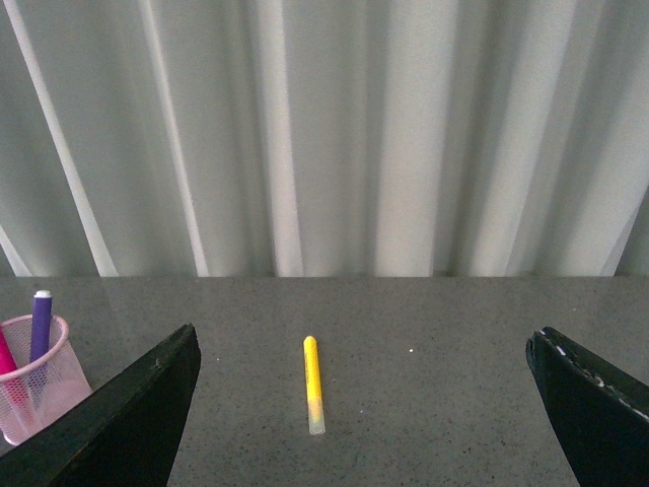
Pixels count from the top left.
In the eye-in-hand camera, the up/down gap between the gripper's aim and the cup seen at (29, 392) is 22.0cm down.
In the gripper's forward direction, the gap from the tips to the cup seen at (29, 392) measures 16.8cm.
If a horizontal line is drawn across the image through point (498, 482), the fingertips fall above it.
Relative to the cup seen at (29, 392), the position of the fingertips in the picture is higher.
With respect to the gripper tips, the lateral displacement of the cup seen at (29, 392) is 27.2cm left.
